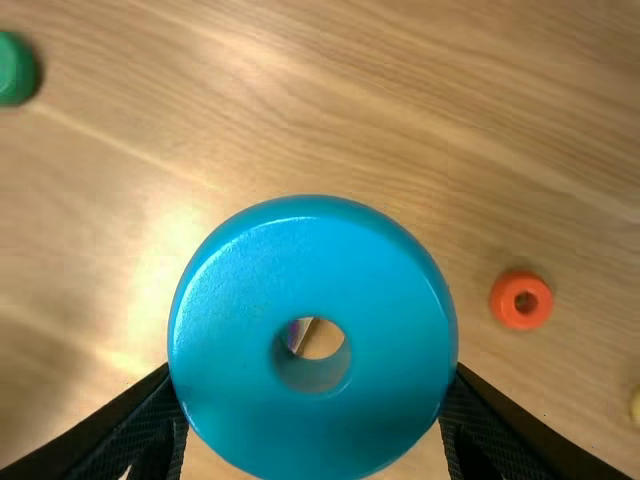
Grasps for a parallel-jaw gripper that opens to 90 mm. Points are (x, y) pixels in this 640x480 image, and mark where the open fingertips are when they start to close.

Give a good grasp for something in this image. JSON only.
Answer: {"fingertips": [[496, 335], [533, 260]]}

